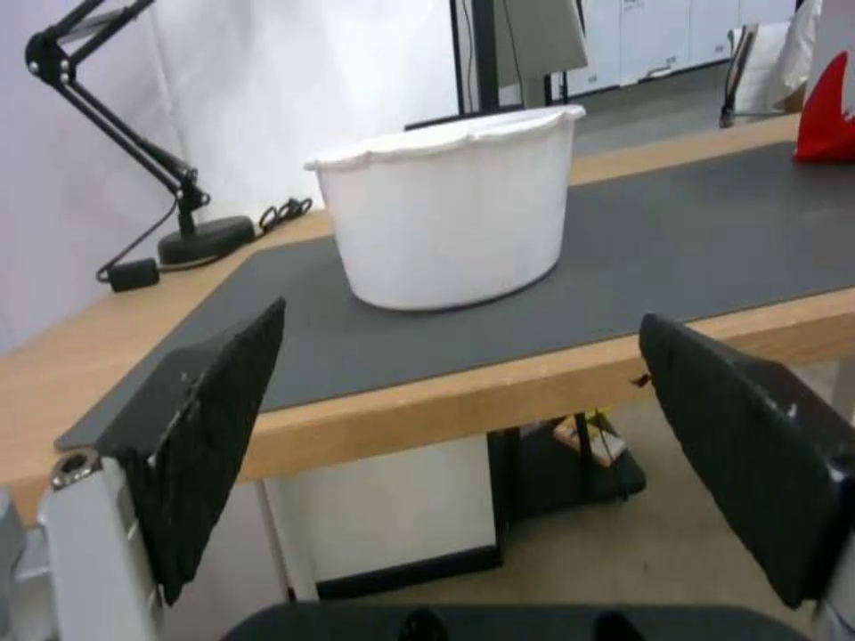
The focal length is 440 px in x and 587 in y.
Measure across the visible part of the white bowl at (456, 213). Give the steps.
Physical size ≈ 18.3 cm
Opposite edges: (336, 238), (566, 192)
Size in pixels = √((566 - 336)² + (238 - 192)²) = 235 px
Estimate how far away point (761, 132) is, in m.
0.749
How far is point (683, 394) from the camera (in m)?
0.102
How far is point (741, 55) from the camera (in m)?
2.076
